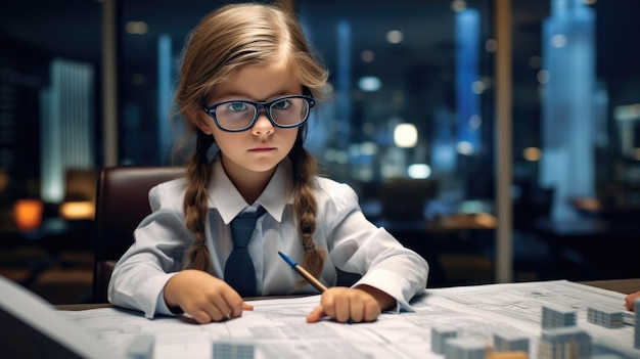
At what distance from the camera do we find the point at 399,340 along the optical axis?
684 mm

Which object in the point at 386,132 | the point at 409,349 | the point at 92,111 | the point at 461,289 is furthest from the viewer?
the point at 386,132

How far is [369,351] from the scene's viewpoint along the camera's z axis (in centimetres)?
63

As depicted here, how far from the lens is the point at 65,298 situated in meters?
3.69

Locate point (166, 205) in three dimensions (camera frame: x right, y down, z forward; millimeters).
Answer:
(-296, 49, 1170)

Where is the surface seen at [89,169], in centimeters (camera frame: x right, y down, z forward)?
(-160, -7, 422)

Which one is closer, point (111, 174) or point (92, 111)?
point (111, 174)

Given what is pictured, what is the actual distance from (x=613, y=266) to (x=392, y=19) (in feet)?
7.96

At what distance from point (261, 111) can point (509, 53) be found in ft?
11.6

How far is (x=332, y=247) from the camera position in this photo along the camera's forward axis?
1.25 metres

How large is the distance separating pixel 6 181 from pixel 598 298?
447cm

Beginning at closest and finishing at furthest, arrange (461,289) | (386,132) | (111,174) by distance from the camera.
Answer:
(461,289) → (111,174) → (386,132)

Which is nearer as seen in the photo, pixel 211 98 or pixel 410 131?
pixel 211 98

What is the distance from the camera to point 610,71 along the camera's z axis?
4578mm

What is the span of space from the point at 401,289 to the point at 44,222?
4171mm

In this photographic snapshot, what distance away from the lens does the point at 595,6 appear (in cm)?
459

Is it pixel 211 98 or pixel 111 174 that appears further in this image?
pixel 111 174

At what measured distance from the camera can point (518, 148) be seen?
14.4 ft

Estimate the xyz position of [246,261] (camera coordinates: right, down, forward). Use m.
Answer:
(-0.13, 0.15, 1.09)

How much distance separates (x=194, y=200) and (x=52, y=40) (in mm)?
3700

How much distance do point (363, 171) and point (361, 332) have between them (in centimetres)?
396

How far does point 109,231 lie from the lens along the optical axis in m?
1.39

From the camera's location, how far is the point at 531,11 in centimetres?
446
